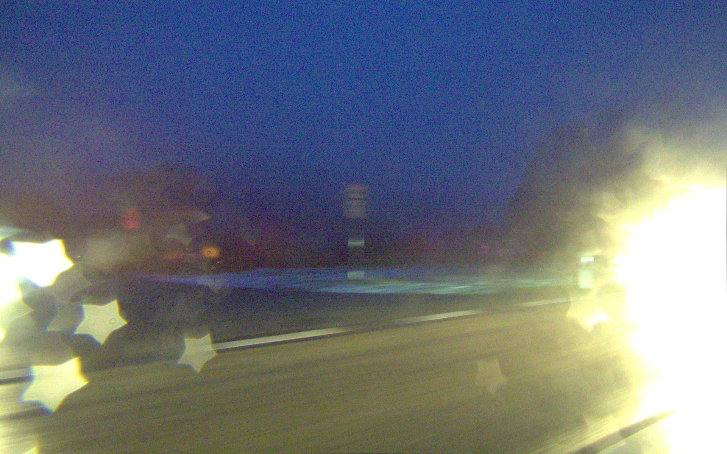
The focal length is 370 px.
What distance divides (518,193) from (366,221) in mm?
54238

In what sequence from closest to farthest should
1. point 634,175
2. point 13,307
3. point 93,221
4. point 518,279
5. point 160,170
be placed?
point 13,307
point 518,279
point 93,221
point 160,170
point 634,175

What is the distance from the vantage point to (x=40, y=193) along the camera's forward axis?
70.8 meters

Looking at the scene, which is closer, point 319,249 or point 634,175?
point 319,249

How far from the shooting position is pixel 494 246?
89.7 ft

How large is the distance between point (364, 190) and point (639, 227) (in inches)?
1332

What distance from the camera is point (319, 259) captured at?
70.5ft

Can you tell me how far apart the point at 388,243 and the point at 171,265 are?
42.6ft

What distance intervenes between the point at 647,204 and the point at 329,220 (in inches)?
1165

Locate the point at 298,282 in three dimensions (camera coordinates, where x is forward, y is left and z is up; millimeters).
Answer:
(12104, 2197, -1641)

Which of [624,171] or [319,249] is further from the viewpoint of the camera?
[624,171]

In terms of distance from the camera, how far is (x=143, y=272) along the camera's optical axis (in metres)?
19.3

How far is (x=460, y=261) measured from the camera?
21.8 meters

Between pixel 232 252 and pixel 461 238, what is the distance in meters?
18.6

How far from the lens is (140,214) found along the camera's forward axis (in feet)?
72.6

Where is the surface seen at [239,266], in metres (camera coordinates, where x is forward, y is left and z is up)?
(19.50, 6.65, -1.87)

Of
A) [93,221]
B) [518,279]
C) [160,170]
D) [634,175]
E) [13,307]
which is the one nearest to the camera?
[13,307]

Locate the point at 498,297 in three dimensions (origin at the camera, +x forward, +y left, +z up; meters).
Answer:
(8.30, -2.95, -1.45)

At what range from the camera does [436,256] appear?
26.3 meters

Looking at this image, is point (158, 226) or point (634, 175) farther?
point (634, 175)

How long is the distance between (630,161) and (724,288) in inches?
1037

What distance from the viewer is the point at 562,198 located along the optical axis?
63.3 m

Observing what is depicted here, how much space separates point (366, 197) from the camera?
12313mm
